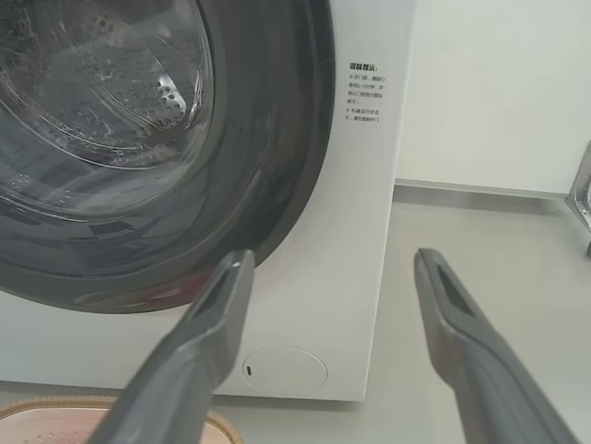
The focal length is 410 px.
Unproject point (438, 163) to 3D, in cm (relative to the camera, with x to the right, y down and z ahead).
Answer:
(36.6, -15.3, 102.3)

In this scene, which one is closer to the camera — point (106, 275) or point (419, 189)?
point (106, 275)

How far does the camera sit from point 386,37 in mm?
336

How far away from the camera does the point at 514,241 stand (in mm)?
976

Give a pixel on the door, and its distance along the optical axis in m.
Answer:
[24, 87], 0.435 m

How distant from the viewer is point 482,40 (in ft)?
2.867

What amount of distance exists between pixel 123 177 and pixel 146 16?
15.1 centimetres

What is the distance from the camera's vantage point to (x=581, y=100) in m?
0.887

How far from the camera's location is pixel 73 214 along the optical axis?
443 mm

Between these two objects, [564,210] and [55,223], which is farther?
[564,210]

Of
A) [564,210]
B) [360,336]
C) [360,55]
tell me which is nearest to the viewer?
[360,55]

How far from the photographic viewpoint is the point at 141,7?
0.379 m

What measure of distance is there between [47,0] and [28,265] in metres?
0.253

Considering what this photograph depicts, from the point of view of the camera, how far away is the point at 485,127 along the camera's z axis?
3.149 ft

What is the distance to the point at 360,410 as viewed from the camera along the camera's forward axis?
1.934 feet

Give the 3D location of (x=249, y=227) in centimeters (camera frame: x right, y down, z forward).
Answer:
(-4.2, 0.6, 38.9)

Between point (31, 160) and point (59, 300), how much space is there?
148 mm

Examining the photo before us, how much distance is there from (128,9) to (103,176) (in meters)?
0.159
